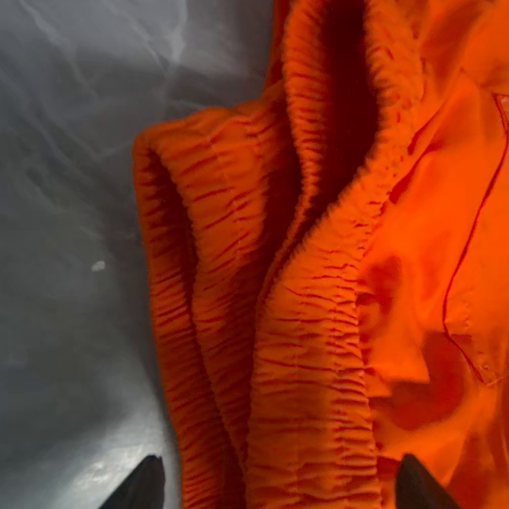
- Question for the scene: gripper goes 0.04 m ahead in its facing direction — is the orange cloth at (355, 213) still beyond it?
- no
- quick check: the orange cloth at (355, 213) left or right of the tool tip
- right
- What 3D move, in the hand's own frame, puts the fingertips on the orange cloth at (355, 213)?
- 0.020 m to the right; 0.061 m up; 0.028 m forward
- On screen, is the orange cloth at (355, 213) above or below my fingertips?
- above
